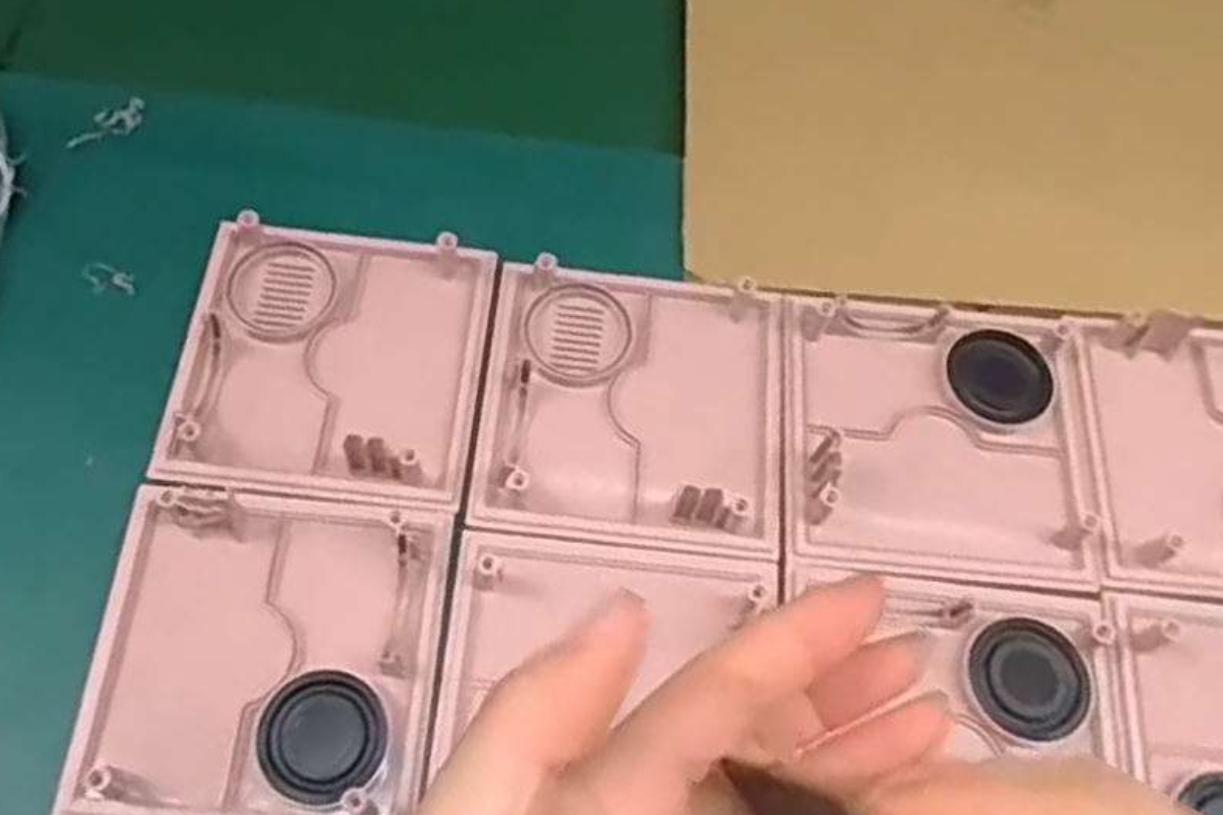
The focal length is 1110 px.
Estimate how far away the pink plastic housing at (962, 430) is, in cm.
39.0
